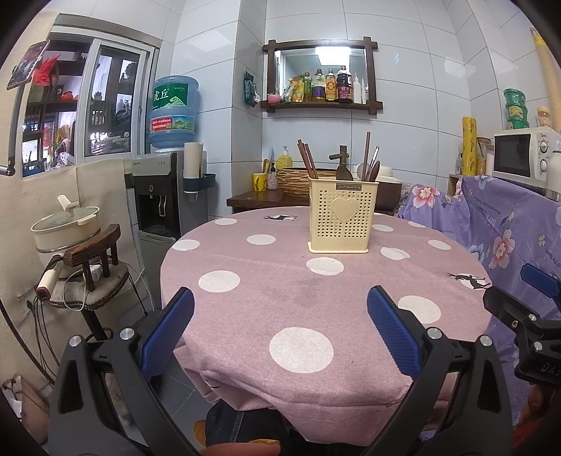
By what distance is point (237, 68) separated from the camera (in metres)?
0.929

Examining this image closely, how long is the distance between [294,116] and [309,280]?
1.224 m

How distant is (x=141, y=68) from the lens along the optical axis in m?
0.800

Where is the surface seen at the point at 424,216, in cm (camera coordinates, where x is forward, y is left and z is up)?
(74.5, -59.5, 4.2)

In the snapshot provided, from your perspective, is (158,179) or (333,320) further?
(158,179)

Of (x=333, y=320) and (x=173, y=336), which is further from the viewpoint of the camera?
(x=333, y=320)

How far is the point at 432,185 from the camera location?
3.685ft

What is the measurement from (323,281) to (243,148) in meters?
1.011

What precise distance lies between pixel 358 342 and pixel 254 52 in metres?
1.535

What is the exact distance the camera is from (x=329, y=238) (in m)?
0.439

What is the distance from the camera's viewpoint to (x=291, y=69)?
3.872 ft

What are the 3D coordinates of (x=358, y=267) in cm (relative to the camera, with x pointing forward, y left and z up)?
(38.4, -14.7, -7.5)

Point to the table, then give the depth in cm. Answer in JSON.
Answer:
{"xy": [316, 291], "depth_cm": 31.3}

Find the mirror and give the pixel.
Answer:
(321, 70)

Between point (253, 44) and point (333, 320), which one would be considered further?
point (253, 44)

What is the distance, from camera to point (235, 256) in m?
0.426

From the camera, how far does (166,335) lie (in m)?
0.072

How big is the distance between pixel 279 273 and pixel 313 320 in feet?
0.430

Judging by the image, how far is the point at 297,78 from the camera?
111.1 cm
